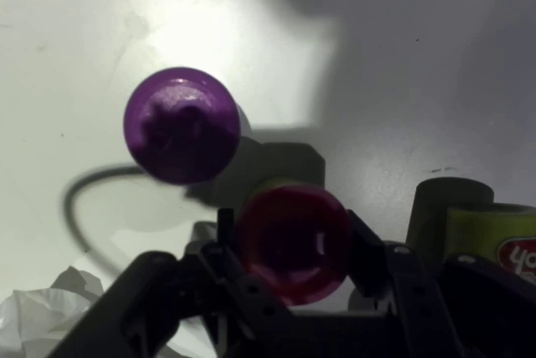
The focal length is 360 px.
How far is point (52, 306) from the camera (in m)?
0.177
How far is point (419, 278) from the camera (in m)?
0.102
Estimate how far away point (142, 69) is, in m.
0.187
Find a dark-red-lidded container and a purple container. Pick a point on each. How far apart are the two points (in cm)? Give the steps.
Dark-red-lidded container: pixel (297, 258), depth ≈ 14.7 cm
Purple container: pixel (181, 124), depth ≈ 13.6 cm
Difference across the image ≈ 7.0 cm
Depth difference = 14.7 - 13.6 = 1.1 cm
Distance = √(difference across the image² + depth difference²) = √(7.0² + 1.1²) = 7.1 cm
